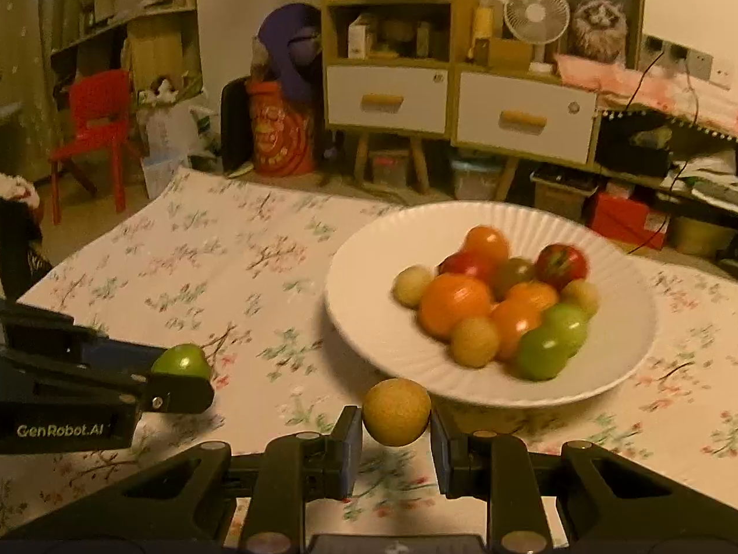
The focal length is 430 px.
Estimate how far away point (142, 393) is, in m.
0.149
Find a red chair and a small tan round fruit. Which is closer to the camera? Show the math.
Red chair: at (93, 139), depth ~ 120.1 cm
Small tan round fruit: at (397, 411), depth ~ 13.7 cm
Depths: 13.7 < 120.1
Closer: small tan round fruit
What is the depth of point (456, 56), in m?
1.006
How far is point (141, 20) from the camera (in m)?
1.223
